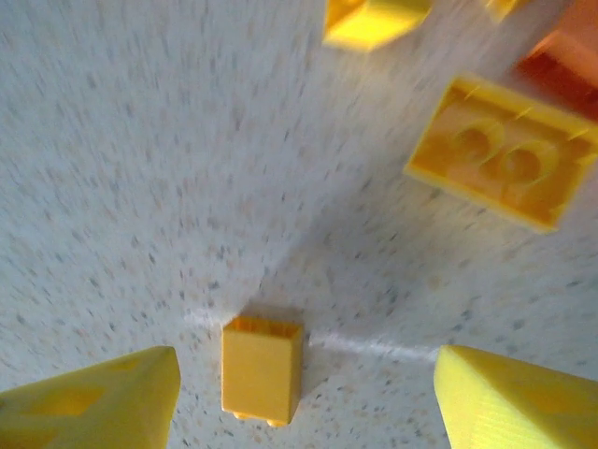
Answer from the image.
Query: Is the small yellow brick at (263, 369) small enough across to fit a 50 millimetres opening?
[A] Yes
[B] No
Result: A
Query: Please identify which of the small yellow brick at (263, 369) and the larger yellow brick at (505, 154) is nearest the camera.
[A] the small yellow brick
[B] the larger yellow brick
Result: B
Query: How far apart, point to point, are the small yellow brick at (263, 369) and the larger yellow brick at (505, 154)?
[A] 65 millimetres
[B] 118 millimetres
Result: B
